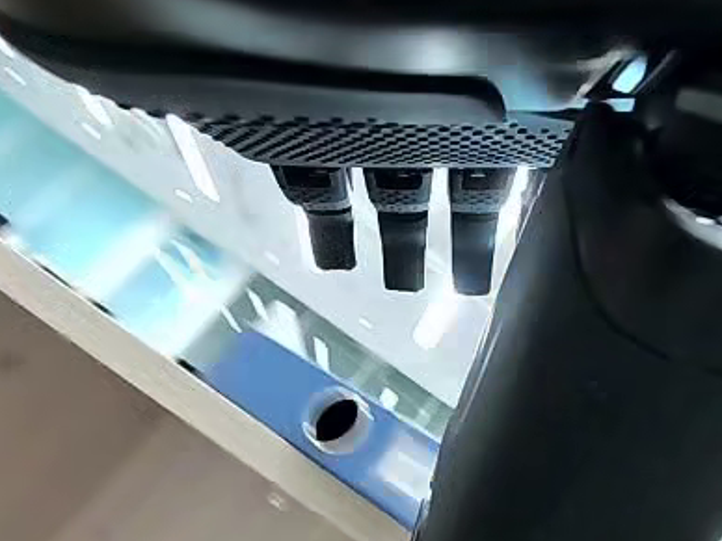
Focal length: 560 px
Question: Depth reading at point (242, 131)? Reply in plain English.
Answer: 86 millimetres, roughly.

Question: Along the viewing direction, how far away is point (216, 101)? Reply in plain English.
Answer: It's roughly 70 millimetres from the lens.

Question: quick q: point (615, 47) under 70 millimetres from the cam? Return a boolean.
Answer: true

Question: Camera-to-point (568, 235) range? Reply in plain English.
Answer: I'd say 58 millimetres.

Question: If you measured from the camera, would point (360, 108) or point (60, 525) be closer? Reply in plain English.
Answer: Looks like point (360, 108).

Question: Say the depth of point (512, 437). Reply in plain English.
Answer: 69 millimetres or so.

Question: What's the as-the-crow-flies distance from point (60, 525) to point (615, 47)? Reply in plain English.
Answer: Around 517 millimetres.

Question: If I drew a straight line from point (512, 437) to point (242, 131), how long would it be? Reply in plain English.
Answer: Just about 58 millimetres.

